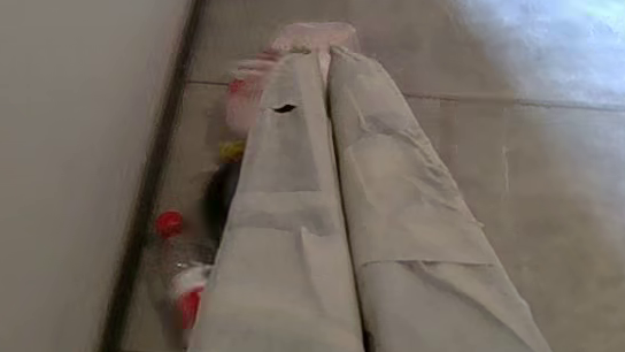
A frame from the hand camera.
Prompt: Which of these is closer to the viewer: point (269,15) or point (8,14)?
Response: Point (8,14).

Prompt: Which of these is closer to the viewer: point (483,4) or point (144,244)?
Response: Point (144,244).

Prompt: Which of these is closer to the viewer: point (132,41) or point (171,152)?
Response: Point (132,41).

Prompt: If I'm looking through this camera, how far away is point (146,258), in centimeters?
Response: 87.8 centimeters.

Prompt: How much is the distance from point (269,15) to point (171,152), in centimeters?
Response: 30.7 centimeters.

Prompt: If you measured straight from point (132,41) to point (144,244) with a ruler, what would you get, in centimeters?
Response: 24.3 centimeters.

